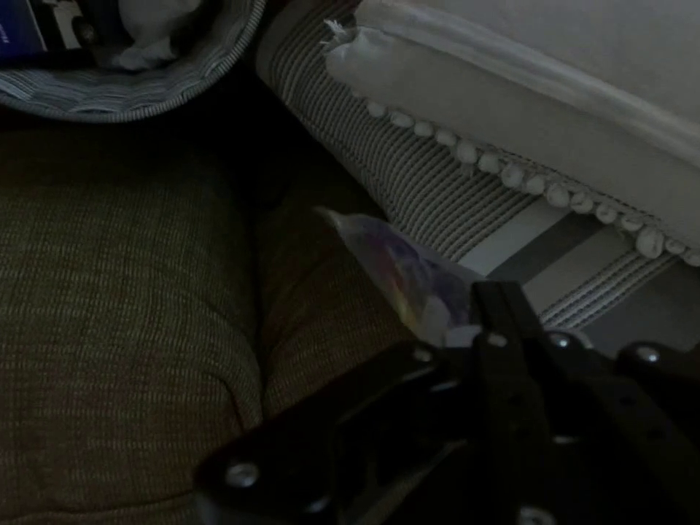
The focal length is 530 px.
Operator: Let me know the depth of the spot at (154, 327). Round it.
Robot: around 46 centimetres
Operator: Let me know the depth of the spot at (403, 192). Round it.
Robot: around 47 centimetres
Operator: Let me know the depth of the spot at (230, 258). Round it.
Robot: around 56 centimetres
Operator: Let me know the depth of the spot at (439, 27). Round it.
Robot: around 33 centimetres
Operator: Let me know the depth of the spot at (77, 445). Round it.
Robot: around 41 centimetres
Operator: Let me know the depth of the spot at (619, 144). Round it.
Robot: around 31 centimetres
